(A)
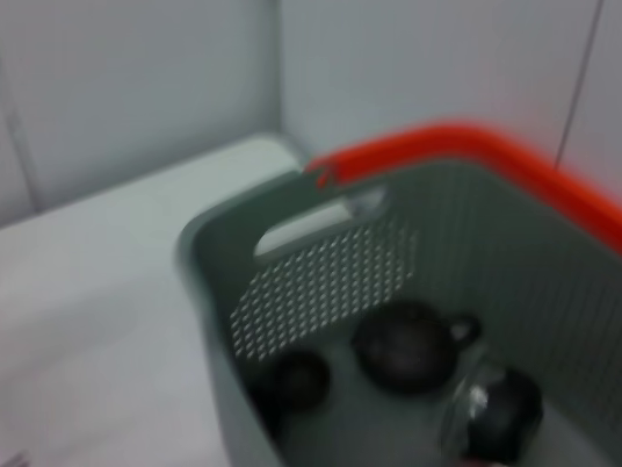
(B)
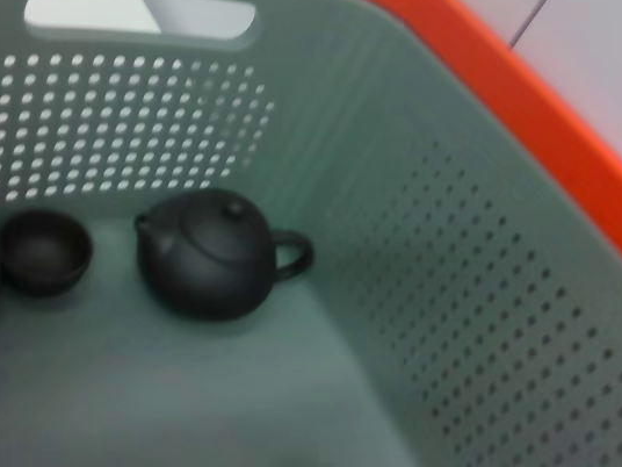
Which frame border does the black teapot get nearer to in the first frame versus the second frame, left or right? right
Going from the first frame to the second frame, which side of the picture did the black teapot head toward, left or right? left
